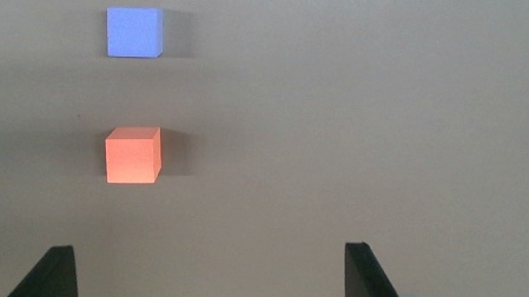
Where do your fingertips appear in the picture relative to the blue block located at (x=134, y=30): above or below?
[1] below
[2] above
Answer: 1
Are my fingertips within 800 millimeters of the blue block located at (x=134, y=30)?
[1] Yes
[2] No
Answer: 1
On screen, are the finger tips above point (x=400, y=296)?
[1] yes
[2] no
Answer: 1
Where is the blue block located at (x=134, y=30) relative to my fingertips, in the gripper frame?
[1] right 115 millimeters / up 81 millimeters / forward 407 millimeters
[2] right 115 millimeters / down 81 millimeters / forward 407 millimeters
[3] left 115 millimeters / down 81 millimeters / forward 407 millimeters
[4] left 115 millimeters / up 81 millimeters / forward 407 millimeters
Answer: 4
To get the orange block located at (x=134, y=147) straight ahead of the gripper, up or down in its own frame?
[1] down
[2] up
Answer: 1
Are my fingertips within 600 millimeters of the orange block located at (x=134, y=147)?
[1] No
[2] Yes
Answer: 2
